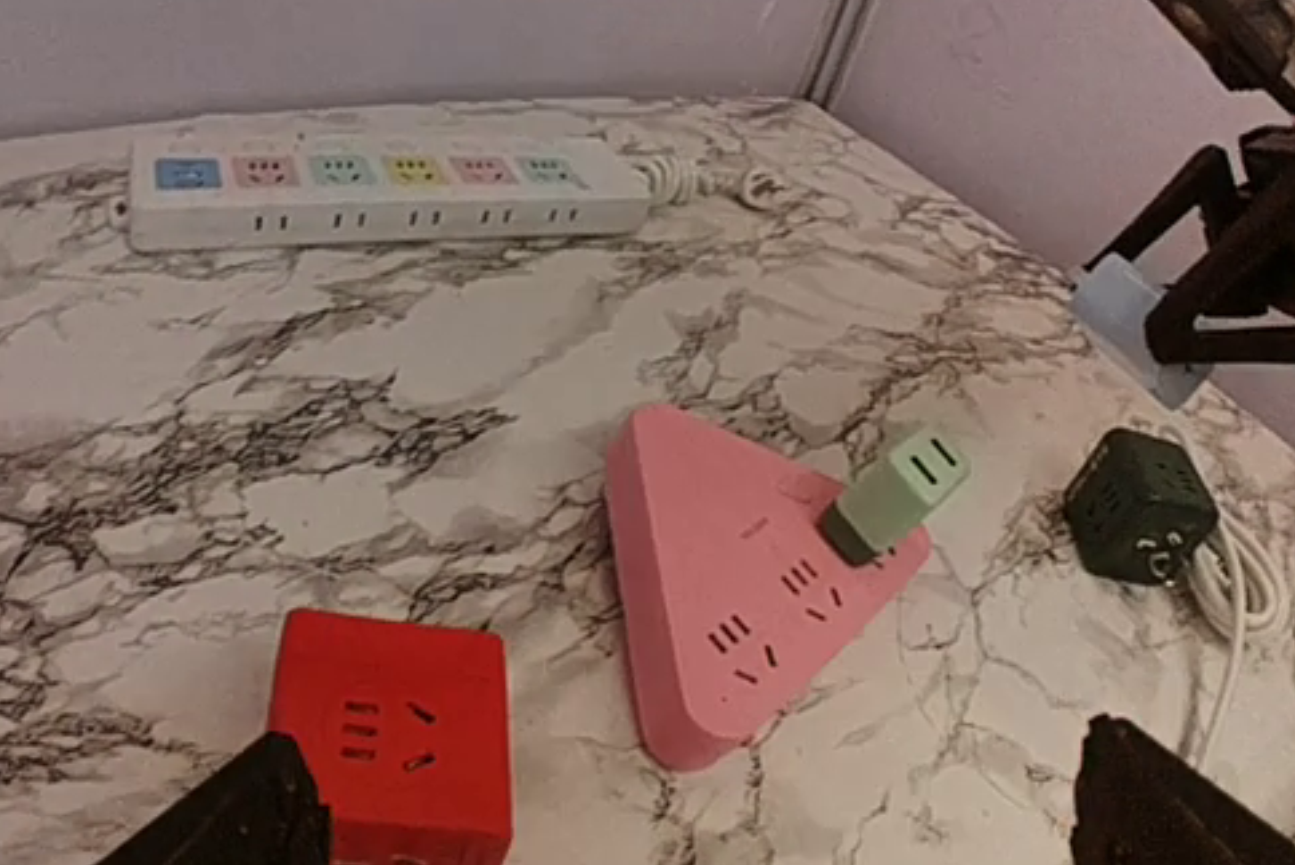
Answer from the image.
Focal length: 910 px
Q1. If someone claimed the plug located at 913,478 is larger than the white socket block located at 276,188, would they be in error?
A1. yes

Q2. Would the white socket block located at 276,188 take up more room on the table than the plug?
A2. yes

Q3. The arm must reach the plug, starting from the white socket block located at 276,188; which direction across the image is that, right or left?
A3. right

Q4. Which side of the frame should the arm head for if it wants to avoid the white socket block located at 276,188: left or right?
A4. right

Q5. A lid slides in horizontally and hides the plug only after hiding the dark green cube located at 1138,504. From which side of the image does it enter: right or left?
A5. right

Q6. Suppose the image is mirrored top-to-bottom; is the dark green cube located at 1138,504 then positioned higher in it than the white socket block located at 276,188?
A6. yes

